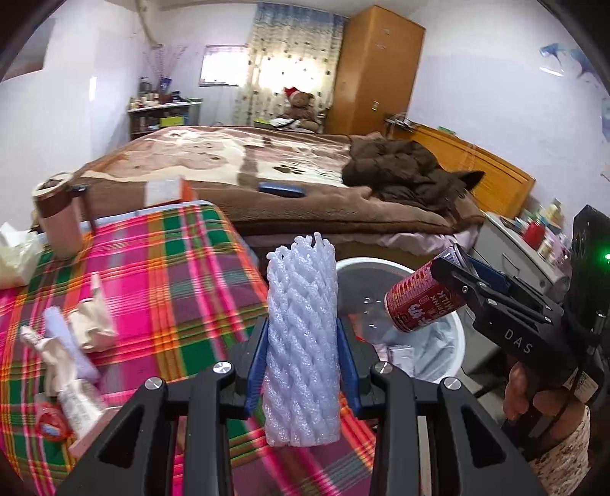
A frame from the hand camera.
What's the range from the camera to the plaid table located at 160,267 in metres? Looks like 0.288 m.
